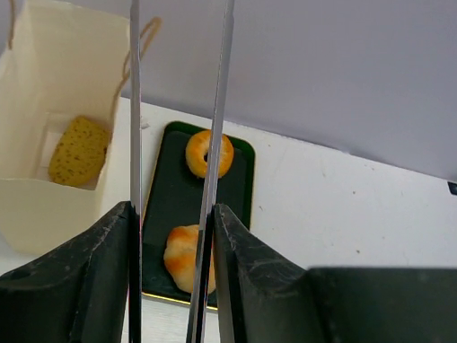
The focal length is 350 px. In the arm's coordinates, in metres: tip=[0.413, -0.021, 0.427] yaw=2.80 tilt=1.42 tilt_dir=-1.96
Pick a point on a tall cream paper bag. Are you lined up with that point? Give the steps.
Tall cream paper bag: pixel (60, 72)
Spot straight below the gripper: (98, 324)
Offset right in the picture ≈ -0.102 m
Offset up in the picture ≈ 0.289 m
Picture right, in the arm's axes = (cos(yaw), sin(yaw)) = (cos(2.80), sin(2.80)) = (-0.942, 0.335)
Picture up, in the arm's axes = (-sin(yaw), cos(yaw)) = (-0.335, -0.942)
Move = offset right × picture right + offset up × picture up = -0.102 × (-0.942, 0.335) + 0.289 × (-0.335, -0.942) = (-0.001, -0.306) m
Goal = tip + move = (0.413, -0.021) + (-0.001, -0.306) = (0.412, -0.327) m
Distance to move = √((-0.001)² + (-0.306)²) = 0.306 m
Lined up (within 0.02 m)? 0.306 ≥ 0.02, so no
